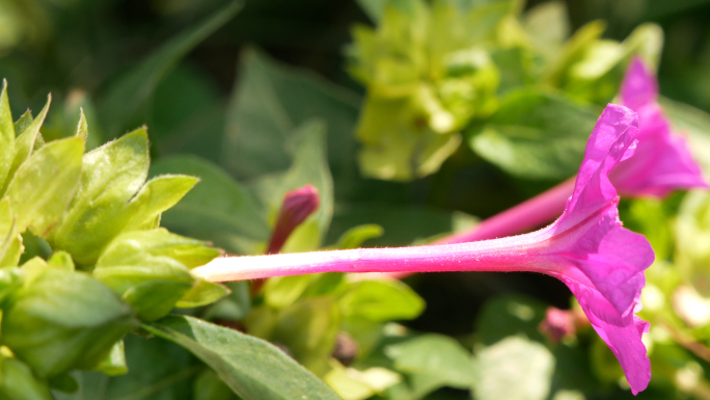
Give the depth of the pink flower bud located at (293, 215) relative to the camera. Report lengths in millimeters. A rough figure will do. Just the number. 113
Where along the depth axis is the green leaf located at (112, 197), counting from the camera (millimeters)? A rough figure will do. Just the number. 97
Which one is farther, camera-wise: the point at (424, 38) or the point at (238, 293)? point at (424, 38)
Report the depth value at the long floral tube located at (541, 251). Report lengths in millimeters. A rough figure will do. Just the number. 102
Find the real distance, not the image one, between the pink flower bud located at (293, 215) and the point at (424, 38). Report lengths in millimeters. A rough figure will do. Just the number. 45
please estimate depth for the point at (534, 247)
Report lengths in millimeters. A rough figure will do. Just the number. 103
Camera-to-point at (73, 160) range (millimeters)? A rough figure will do. Just the number. 94
